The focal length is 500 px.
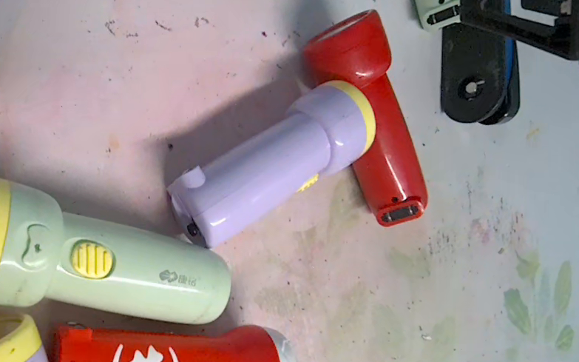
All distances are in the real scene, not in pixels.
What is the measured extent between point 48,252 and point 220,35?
16.1 cm

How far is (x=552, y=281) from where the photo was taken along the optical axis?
52.2cm

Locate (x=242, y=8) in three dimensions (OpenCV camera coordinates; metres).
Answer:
(-0.030, -0.093, 0.297)

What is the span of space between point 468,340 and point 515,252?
0.097 metres

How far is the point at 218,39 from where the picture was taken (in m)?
0.283

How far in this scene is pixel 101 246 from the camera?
0.617 feet

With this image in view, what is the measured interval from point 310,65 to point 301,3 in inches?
1.67

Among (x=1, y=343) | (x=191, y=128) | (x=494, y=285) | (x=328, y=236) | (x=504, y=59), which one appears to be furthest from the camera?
(x=494, y=285)

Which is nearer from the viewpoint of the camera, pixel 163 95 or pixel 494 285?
pixel 163 95

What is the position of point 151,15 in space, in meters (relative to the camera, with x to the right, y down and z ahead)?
(-0.073, -0.080, 0.255)

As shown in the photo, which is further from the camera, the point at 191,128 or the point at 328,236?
the point at 328,236

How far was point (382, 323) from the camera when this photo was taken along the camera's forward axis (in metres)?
0.360

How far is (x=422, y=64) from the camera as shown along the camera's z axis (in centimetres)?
41.2

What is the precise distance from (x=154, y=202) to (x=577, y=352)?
480 millimetres

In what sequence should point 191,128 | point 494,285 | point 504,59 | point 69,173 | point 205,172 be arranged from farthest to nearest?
point 494,285, point 504,59, point 191,128, point 205,172, point 69,173

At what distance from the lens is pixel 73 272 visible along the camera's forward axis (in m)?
0.180

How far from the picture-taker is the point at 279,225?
303 mm

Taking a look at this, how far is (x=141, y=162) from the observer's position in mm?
244

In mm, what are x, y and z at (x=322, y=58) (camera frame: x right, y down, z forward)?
(15, -65, 305)

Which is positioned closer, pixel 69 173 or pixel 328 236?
pixel 69 173

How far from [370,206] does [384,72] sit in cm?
8.0

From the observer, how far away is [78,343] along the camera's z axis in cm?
19.0

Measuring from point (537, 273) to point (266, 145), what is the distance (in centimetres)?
34.7
